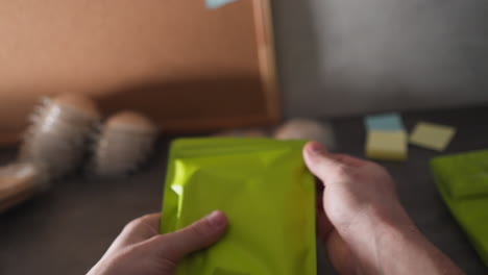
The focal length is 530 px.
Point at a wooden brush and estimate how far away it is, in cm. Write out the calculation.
Pixel: (123, 144)
Endpoints: (96, 174), (147, 118)
Apparent span = sqrt((147 - 96)^2 + (174 - 118)^2) = 76 px
Actual span ≈ 9.7 cm
Distance from the camera = focal length * actual span / apparent span = 530 * 9.7 / 76 = 67.6 cm
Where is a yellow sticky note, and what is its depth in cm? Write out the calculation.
Pixel: (432, 135)
Endpoints: (410, 135), (453, 135)
Apparent span = 453 - 410 = 43 px
Actual span ≈ 5.6 cm
Distance from the camera = focal length * actual span / apparent span = 530 * 5.6 / 43 = 69.0 cm
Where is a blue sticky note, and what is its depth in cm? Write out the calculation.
Pixel: (384, 122)
Endpoints: (365, 122), (401, 123)
Apparent span = sqrt((401 - 365)^2 + (123 - 122)^2) = 36 px
Actual span ≈ 4.9 cm
Distance from the camera = focal length * actual span / apparent span = 530 * 4.9 / 36 = 72.1 cm
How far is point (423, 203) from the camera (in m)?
0.613
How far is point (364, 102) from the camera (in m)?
0.723
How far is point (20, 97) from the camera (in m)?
0.723
